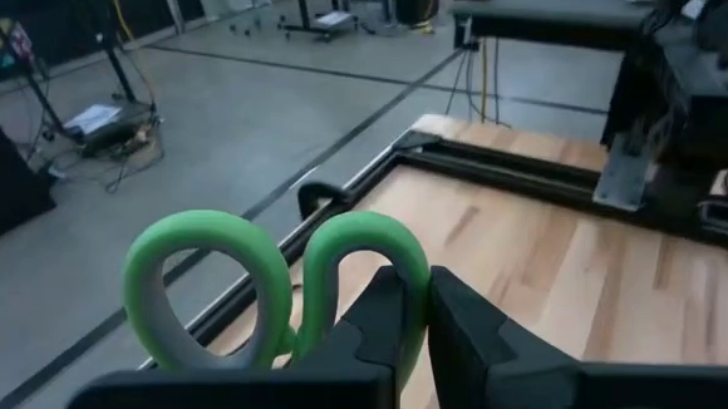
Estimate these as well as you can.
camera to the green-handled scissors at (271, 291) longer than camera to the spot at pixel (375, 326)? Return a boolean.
true
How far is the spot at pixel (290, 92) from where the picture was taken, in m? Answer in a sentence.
That's 3.14 m.
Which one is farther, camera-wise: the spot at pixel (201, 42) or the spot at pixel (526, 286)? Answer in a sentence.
The more distant is the spot at pixel (201, 42).
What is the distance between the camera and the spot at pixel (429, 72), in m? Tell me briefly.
Looks like 3.18 m.
